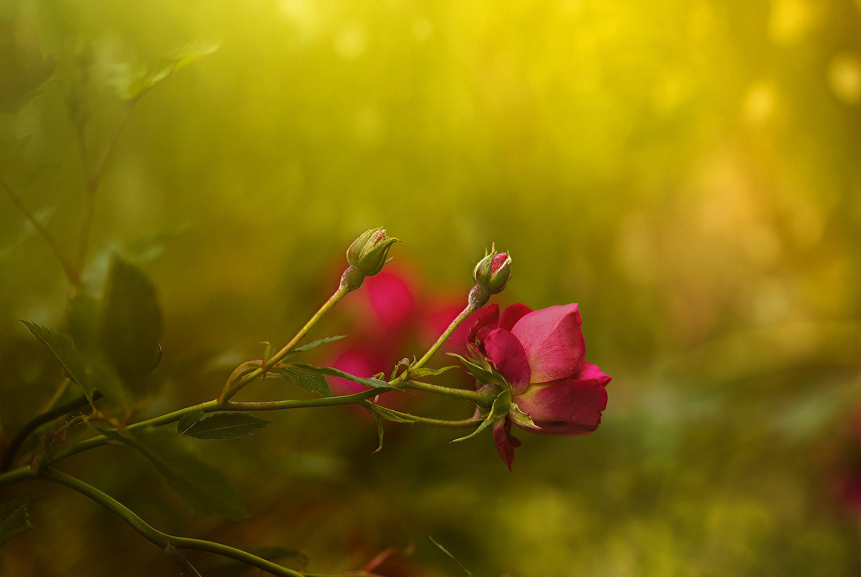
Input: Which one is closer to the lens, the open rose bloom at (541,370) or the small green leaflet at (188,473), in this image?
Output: The small green leaflet
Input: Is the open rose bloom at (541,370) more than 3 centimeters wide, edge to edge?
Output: Yes
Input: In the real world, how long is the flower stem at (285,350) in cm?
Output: 4.8 centimeters
